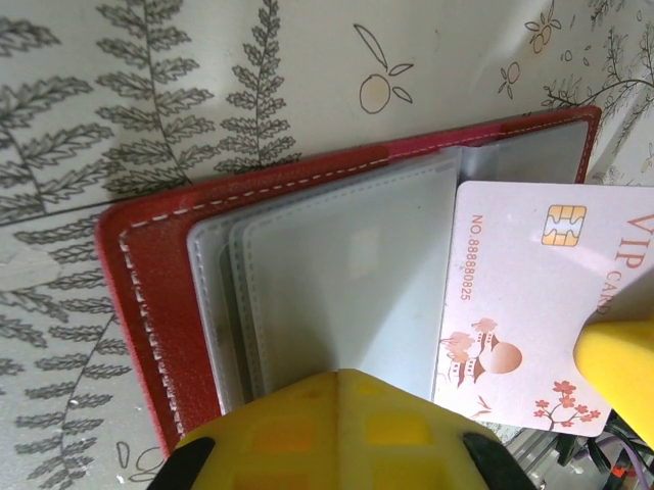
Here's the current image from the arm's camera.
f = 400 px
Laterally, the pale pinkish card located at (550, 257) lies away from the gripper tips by 6 cm to the right.
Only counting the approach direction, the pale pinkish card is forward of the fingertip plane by 2 cm.
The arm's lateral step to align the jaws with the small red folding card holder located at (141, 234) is 3 cm to the left.
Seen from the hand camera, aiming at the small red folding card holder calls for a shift up.
